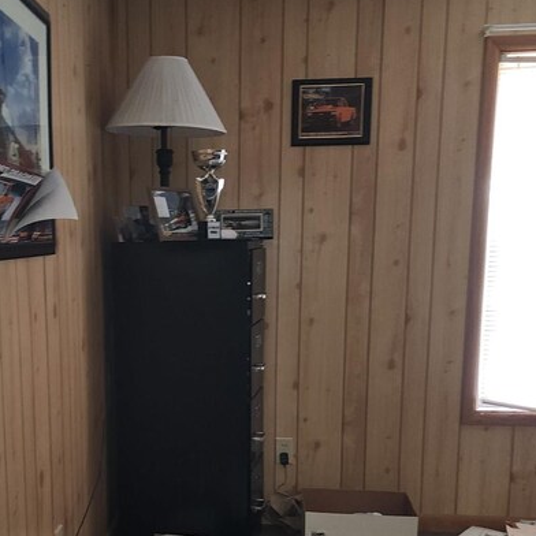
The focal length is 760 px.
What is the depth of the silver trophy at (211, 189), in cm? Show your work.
Edge pixels: (209, 148), (209, 221)
Physical size ≈ 28.8 cm
Size in the image = 221 - 148 = 73 px
Depth = focal length × physical size / size in the image = 760 × 28.8 / 73 = 299.8 cm
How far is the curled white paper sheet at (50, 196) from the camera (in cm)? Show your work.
Edge pixels: (14, 229), (78, 218)
Physical size ≈ 17.3 cm
Size in the image = √((78 - 14)² + (229 - 218)²) = 65 px
Depth = focal length × physical size / size in the image = 760 × 17.3 / 65 = 202.3 cm
